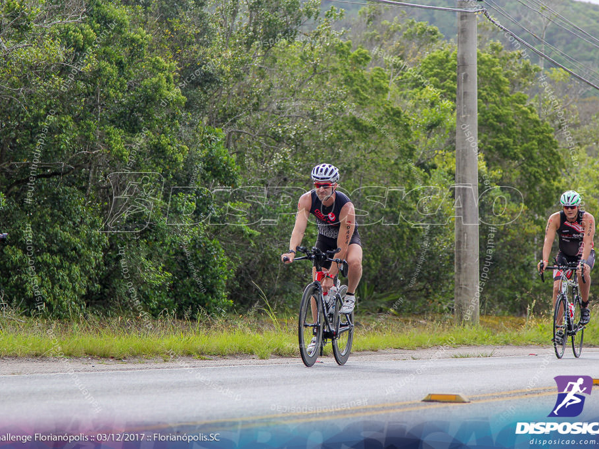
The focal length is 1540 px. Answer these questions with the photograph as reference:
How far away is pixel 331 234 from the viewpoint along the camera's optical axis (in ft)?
60.4

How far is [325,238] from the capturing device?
1851 cm

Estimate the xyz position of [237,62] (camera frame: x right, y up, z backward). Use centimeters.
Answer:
(-185, 485, -4620)

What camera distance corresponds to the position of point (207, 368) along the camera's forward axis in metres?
16.8

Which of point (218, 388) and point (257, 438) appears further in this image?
point (218, 388)

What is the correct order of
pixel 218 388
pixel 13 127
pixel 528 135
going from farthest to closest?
pixel 528 135
pixel 13 127
pixel 218 388

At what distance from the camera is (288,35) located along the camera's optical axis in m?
50.0

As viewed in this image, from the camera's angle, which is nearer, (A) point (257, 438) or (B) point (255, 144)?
(A) point (257, 438)

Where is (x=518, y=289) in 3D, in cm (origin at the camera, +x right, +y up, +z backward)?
(905, -269, -6359)

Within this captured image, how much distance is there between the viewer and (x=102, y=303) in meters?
37.8

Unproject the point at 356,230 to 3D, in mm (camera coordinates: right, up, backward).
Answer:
(680, -71, -18529)

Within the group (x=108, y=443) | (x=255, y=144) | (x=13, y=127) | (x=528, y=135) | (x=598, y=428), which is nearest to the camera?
(x=108, y=443)

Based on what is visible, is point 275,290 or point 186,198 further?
point 275,290

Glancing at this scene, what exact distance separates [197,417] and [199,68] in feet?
112

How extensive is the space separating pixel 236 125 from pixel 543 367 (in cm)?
2957

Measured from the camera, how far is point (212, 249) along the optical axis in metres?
40.4

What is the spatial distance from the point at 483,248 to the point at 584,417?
2072 inches

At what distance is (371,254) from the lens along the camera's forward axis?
53.2 metres

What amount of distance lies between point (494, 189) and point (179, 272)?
2572 cm

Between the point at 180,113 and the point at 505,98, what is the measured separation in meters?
30.9

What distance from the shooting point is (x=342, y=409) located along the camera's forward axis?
1104 centimetres

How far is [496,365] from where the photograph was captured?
63.7 feet

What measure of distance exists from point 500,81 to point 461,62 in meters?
36.1
